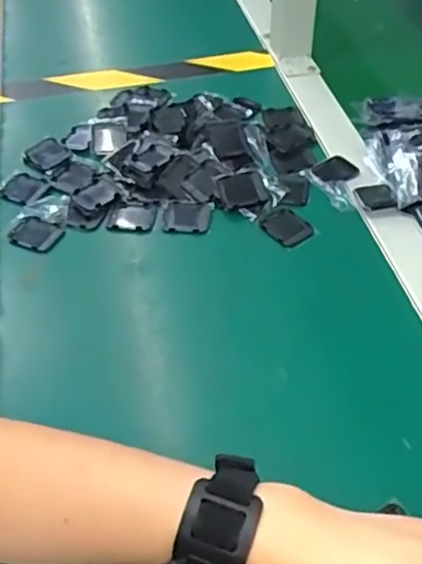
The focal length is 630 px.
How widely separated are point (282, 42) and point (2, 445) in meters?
0.598

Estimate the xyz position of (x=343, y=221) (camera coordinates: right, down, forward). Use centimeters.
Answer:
(10.9, -5.0, 51.5)

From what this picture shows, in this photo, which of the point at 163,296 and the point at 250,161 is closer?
the point at 163,296

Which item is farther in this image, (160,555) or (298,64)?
(298,64)

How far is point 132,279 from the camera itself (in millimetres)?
480

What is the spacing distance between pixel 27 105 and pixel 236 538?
52.6 centimetres

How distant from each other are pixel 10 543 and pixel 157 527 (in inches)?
2.97

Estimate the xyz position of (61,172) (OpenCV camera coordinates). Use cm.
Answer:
(-13.6, -10.0, 57.9)

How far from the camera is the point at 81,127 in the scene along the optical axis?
0.612 meters

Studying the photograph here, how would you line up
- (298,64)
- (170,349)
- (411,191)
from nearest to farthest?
1. (170,349)
2. (411,191)
3. (298,64)

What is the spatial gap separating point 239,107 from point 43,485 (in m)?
0.439

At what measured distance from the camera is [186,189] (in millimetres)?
541

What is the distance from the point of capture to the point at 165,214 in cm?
53.1

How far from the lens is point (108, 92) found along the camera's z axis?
2.181ft

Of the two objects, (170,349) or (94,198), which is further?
(94,198)

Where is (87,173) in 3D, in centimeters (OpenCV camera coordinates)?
(-11.2, -9.9, 57.6)

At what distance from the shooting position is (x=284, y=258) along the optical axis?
0.492 metres

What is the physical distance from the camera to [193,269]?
1.592ft

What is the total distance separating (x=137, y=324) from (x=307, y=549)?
0.675 feet

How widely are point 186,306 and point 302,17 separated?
0.436 meters

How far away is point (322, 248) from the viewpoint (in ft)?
1.629

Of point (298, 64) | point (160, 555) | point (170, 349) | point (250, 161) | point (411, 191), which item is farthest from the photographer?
point (298, 64)

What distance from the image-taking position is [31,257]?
0.504 metres
